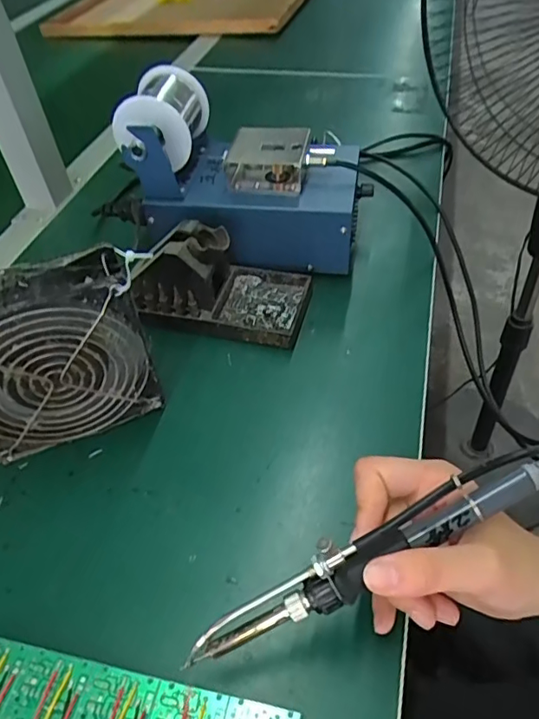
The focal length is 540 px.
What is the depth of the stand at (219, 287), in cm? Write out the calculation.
Edges: (134, 268), (307, 304)
True span ≈ 14.3 cm
Apparent span = √((307 - 134)² + (304 - 268)²) = 177 px
Distance from the camera = focal length × true span / apparent span = 540 × 14.3 / 177 = 43.6 cm
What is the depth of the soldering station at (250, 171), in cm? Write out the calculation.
Edges: (113, 117), (372, 195)
True span ≈ 24.2 cm
Apparent span = √((372 - 113)² + (195 - 117)²) = 270 px
Distance from the camera = focal length × true span / apparent span = 540 × 24.2 / 270 = 48.4 cm
